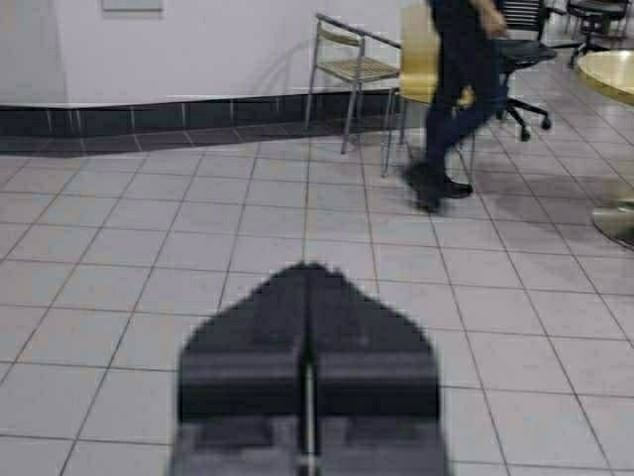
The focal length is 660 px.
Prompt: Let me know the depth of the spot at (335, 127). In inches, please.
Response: 139.4 in.

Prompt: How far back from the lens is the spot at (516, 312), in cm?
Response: 218.6 cm.

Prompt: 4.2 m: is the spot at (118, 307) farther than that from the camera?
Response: No.

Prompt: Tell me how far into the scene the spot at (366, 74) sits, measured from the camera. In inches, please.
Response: 124.1 in.

